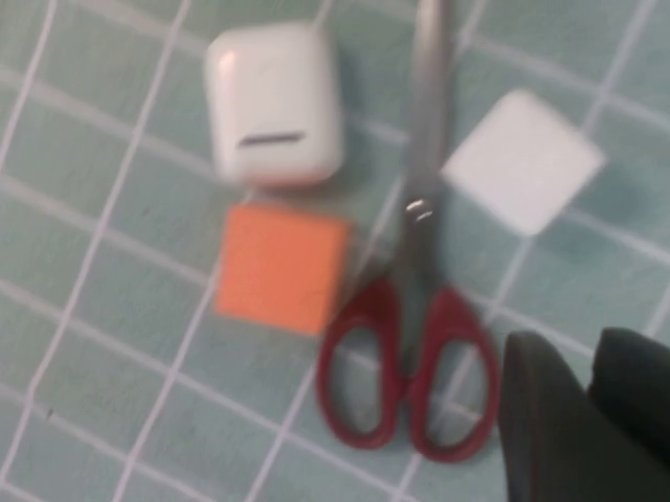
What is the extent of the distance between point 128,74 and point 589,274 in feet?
0.591

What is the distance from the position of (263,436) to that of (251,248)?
0.084 metres

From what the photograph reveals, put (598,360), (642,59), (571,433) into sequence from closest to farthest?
(571,433)
(598,360)
(642,59)

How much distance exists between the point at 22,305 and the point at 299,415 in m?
0.118

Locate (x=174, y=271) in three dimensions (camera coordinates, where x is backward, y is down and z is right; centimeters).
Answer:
(-24.0, 0.5, -5.8)

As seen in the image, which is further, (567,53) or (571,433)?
(567,53)

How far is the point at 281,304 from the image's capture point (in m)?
0.197

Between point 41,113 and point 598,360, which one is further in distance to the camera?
point 41,113

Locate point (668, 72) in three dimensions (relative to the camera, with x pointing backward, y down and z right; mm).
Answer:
(-207, -61, 111)

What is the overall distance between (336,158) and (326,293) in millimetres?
47

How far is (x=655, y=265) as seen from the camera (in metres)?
0.214

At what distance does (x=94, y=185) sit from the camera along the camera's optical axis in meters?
0.241

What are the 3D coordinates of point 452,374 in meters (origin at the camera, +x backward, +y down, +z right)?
(-0.227, 0.042, 0.046)

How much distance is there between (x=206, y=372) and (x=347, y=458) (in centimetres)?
6.2

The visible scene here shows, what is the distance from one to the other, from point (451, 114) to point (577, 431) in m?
0.155

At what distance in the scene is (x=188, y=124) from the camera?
233 mm

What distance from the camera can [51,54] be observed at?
0.239m

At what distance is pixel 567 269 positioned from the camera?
0.714 feet

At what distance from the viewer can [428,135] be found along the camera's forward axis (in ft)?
0.716

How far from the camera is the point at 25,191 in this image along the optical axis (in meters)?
0.247

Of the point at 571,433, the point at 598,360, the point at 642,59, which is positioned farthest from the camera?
the point at 642,59

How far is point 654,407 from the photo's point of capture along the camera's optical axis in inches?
3.89
